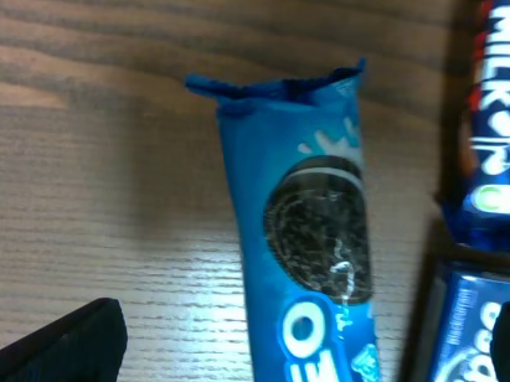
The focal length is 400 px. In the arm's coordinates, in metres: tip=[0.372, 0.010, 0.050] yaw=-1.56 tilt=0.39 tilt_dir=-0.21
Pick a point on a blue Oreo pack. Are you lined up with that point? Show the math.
Blue Oreo pack: at (287, 119)
Where the gripper would land: (296, 294)
Error right in the picture ≈ -0.003 m
Error up in the picture ≈ 0.049 m
Picture right, in the arm's axes = (cos(yaw), sin(yaw)) = (cos(-1.56), sin(-1.56)) = (0.011, -1.000)
Picture up, in the arm's axes = (-sin(yaw), cos(yaw)) = (1.000, 0.011)
Move = error right * picture right + error up * picture up = -0.003 * (0.011, -1.000) + 0.049 * (1.000, 0.011) = (0.049, 0.004) m
Target = tip + move = (0.372, 0.010) + (0.049, 0.004) = (0.421, 0.014) m
Distance to move = sqrt(0.049^2 + 0.004^2) = 0.049 m
Lined up (within 0.02 m)? 0.049 >= 0.02, so no
